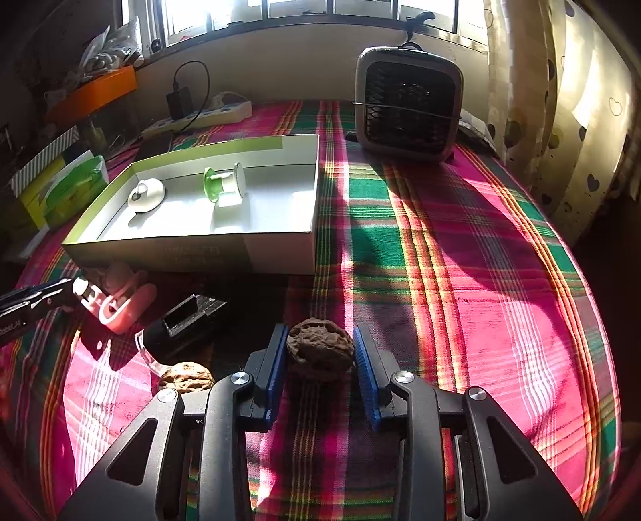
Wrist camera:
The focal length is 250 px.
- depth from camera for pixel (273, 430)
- 9.7 centimetres
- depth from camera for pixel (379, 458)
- 8.7 centimetres
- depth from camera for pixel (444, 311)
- 13.5 centimetres
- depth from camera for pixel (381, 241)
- 17.0 centimetres
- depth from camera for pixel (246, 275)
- 15.4 centimetres
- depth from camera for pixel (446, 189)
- 21.9 centimetres
